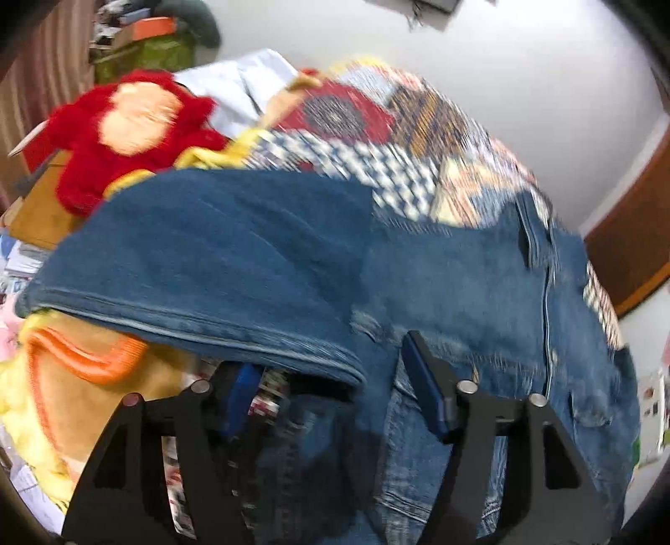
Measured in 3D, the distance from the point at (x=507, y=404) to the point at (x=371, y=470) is 4.6 inches.
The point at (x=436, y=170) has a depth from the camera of 12.1 inches.
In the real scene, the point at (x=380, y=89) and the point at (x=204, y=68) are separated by 19.7 inches, point to point.
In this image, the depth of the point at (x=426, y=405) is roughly 3.1 inches.
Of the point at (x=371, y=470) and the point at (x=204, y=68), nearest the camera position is the point at (x=371, y=470).
